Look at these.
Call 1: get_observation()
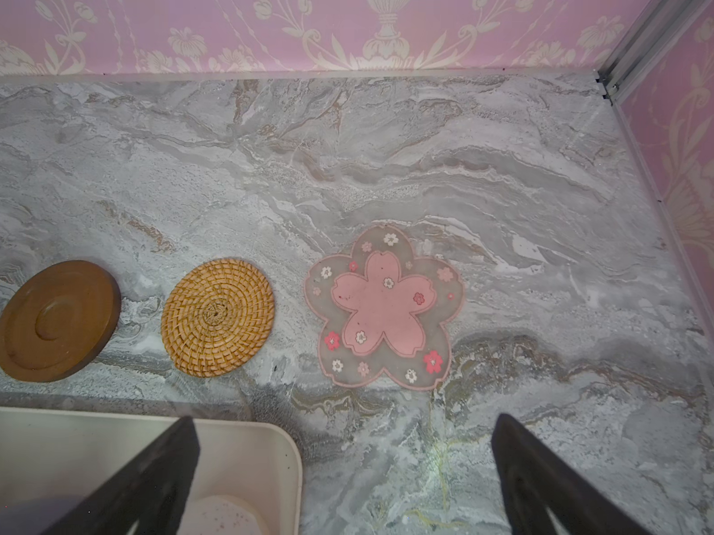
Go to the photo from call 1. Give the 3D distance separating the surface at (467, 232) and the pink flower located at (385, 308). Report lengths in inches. 5
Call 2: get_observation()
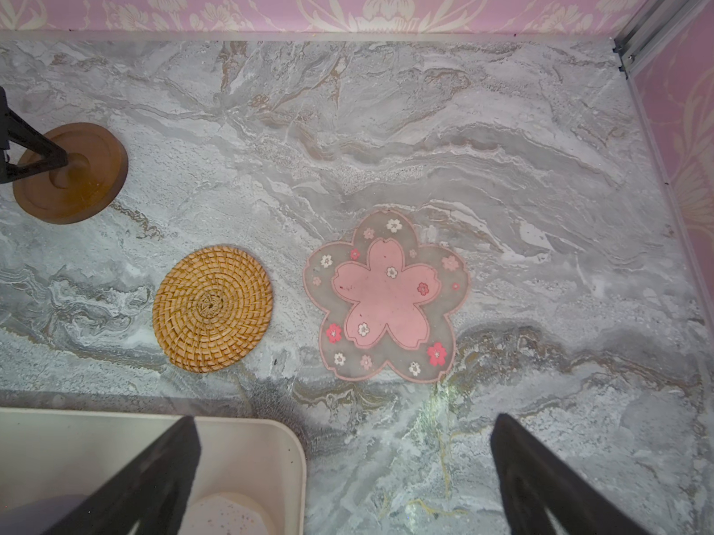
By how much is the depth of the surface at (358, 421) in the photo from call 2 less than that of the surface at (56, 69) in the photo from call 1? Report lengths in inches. 7
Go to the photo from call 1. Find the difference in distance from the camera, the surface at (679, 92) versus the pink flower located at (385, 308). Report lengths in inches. 3
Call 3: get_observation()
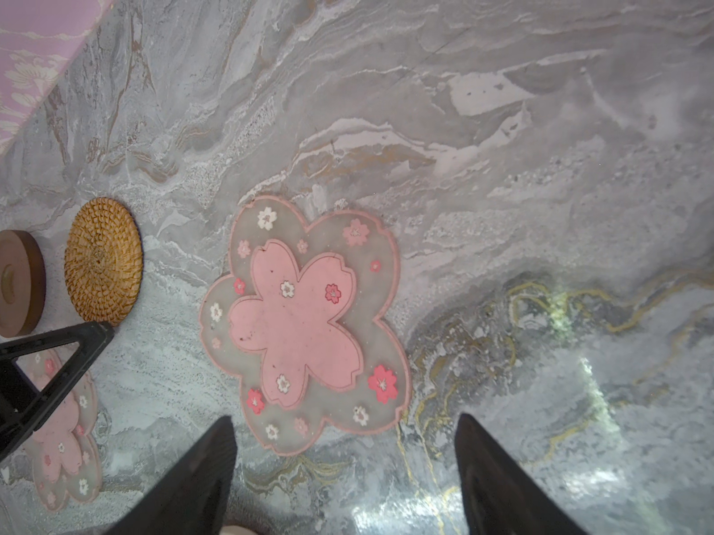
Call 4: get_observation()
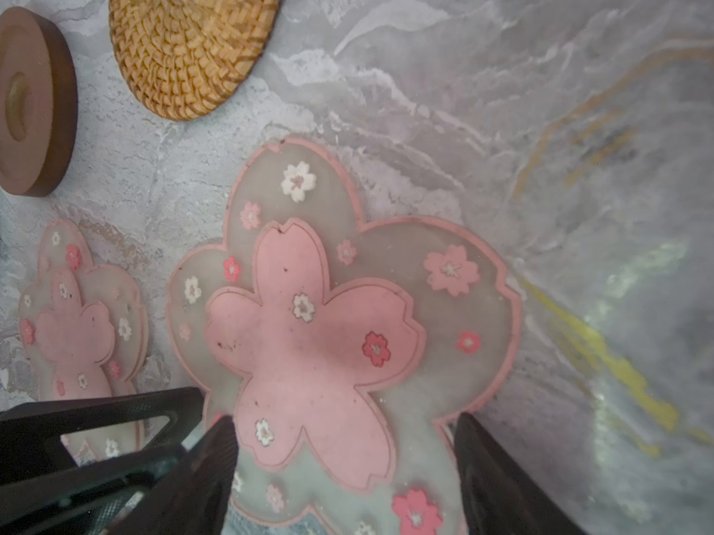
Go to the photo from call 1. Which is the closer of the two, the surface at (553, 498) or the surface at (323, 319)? surface at (553, 498)
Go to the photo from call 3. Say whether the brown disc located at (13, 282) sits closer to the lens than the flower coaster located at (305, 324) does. nope
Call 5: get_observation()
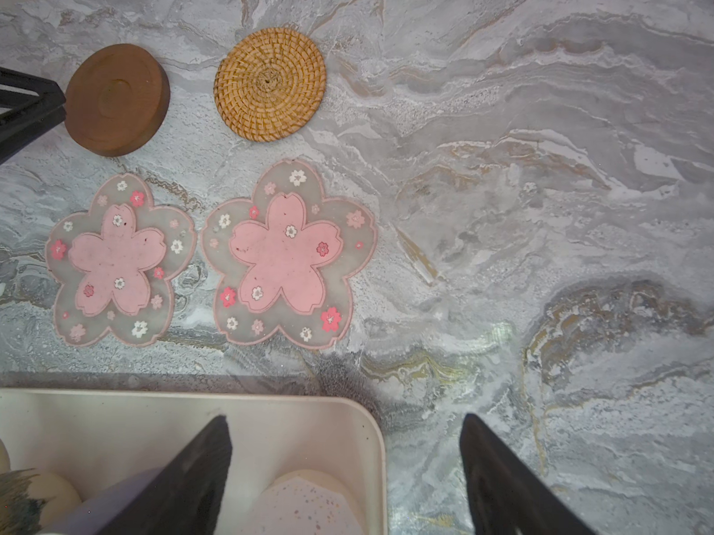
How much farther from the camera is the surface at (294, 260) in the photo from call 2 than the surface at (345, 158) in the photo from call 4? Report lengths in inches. 7
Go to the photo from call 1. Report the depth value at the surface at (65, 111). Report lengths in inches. 15
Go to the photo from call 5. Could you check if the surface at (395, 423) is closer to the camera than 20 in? yep
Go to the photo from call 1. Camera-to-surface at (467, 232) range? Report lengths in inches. 13
